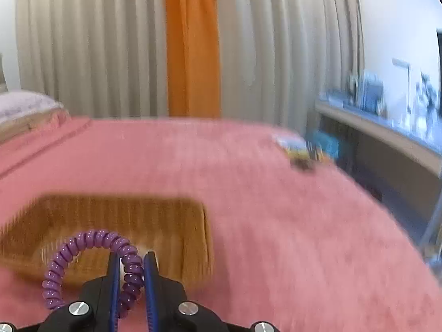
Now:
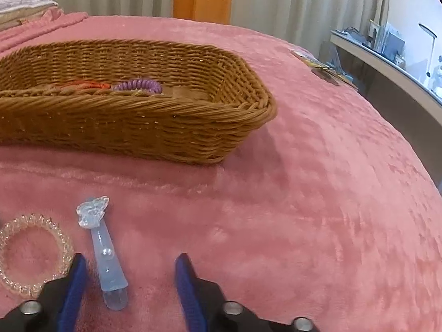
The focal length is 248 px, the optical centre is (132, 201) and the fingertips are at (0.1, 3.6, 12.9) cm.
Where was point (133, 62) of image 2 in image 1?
[126, 213]
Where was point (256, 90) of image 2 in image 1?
[208, 248]
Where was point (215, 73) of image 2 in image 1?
[186, 222]
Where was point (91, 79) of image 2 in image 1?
[95, 226]
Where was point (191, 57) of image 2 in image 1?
[169, 208]
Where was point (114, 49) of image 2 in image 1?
[112, 203]
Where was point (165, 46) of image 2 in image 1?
[149, 201]
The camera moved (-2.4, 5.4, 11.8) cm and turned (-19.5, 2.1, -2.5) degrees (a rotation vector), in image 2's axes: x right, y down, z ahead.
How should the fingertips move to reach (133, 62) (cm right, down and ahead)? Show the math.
Match in image 1: (126, 213)
Lens distortion: too large to triangulate
Depth ~ 26.7 cm
Right of the camera ~ 0.1 cm
Down from the camera ~ -16.9 cm
From the fingertips = (right, down, depth) - fingertips = (0.1, -16.9, 26.7) - (0.1, 3.6, 12.9) = (0.0, -20.5, 13.8) cm
Between the fingers? no
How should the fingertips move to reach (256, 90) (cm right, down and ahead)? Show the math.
Match in image 1: (208, 248)
Lens distortion: too large to triangulate
Depth ~ 15.8 cm
Right of the camera ~ 9.4 cm
Down from the camera ~ -8.5 cm
From the fingertips = (right, down, depth) - fingertips = (9.4, -8.5, 15.8) - (0.1, 3.6, 12.9) = (9.3, -12.1, 2.9) cm
Between the fingers? no
